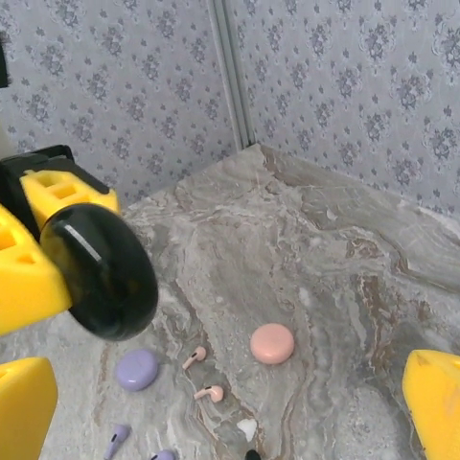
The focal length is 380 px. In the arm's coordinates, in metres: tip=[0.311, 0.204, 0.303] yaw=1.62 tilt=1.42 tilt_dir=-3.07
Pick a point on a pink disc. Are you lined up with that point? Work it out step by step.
Pink disc: pixel (272, 342)
Spot straight below the gripper: below the picture
Gap right in the picture ~ 0.005 m
Gap up in the picture ~ 0.218 m
Picture right, in the arm's axes = (cos(yaw), sin(yaw)) = (cos(1.62), sin(1.62)) = (-0.049, 0.999)
Picture up, in the arm's axes = (-sin(yaw), cos(yaw)) = (-0.999, -0.049)
Move = gap right * picture right + gap up * picture up = 0.005 * (-0.049, 0.999) + 0.218 * (-0.999, -0.049) = (-0.218, -0.006) m
Target = tip + move = (0.311, 0.204) + (-0.218, -0.006) = (0.093, 0.198) m
Distance to move = sqrt((-0.218)**2 + (-0.006)**2) = 0.218 m
Lined up (within 0.02 m)? 0.218 >= 0.02, so no
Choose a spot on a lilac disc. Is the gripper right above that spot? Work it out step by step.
Lilac disc: pixel (138, 366)
Spot straight below the gripper: below the picture
Gap right in the picture ~ -0.152 m
Gap up in the picture ~ 0.212 m
Picture right, in the arm's axes = (cos(yaw), sin(yaw)) = (cos(1.62), sin(1.62)) = (-0.049, 0.999)
Picture up, in the arm's axes = (-sin(yaw), cos(yaw)) = (-0.999, -0.049)
Move = gap right * picture right + gap up * picture up = -0.152 * (-0.049, 0.999) + 0.212 * (-0.999, -0.049) = (-0.204, -0.162) m
Target = tip + move = (0.311, 0.204) + (-0.204, -0.162) = (0.107, 0.042) m
Distance to move = sqrt((-0.204)**2 + (-0.162)**2) = 0.260 m
Lined up (within 0.02 m)? 0.260 >= 0.02, so no
